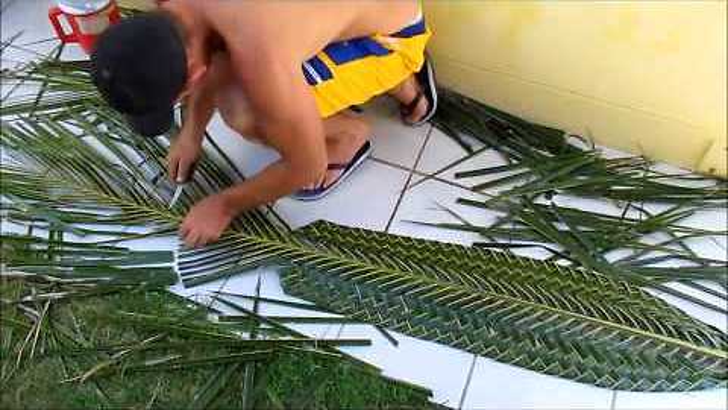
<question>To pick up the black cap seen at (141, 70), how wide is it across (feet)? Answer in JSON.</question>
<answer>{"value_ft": 0.6}</answer>
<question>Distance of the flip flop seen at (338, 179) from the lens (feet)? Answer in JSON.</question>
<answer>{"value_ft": 8.6}</answer>
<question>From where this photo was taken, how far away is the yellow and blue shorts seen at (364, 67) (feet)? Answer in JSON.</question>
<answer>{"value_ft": 8.0}</answer>
